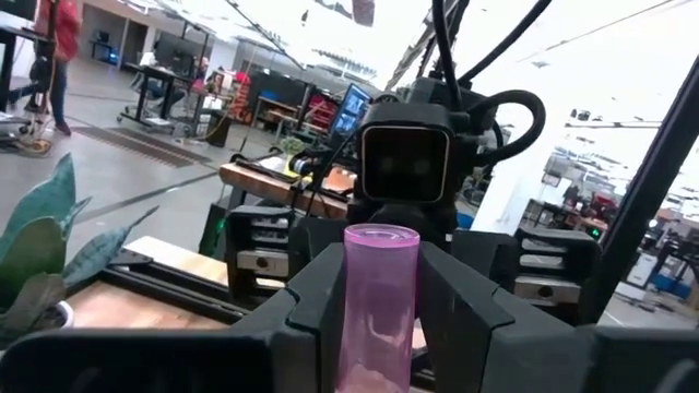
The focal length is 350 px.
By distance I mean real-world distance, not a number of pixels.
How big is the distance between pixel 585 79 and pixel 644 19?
0.775m

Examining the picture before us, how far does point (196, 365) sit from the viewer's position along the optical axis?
0.035m

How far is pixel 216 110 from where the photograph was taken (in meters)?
5.121

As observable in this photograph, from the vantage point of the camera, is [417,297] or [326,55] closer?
[417,297]

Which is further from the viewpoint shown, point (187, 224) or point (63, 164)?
point (187, 224)

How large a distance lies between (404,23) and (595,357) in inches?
208.48

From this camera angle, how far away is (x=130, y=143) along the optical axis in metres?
4.462

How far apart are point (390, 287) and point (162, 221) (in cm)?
306.9

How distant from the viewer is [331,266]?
3.36 inches

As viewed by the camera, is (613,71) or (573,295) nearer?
(573,295)

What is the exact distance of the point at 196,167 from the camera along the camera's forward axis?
4.434 meters

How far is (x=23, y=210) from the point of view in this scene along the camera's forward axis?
13.53 inches

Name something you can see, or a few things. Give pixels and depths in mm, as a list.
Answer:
- pink bottle (380,295): 97 mm

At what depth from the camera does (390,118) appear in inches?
7.11

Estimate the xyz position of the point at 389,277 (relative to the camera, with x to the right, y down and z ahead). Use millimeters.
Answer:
(10, 21, 96)

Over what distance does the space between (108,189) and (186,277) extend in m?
2.978

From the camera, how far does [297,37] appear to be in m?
4.912

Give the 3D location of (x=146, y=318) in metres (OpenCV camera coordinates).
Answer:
(-0.295, 0.172, 0.505)
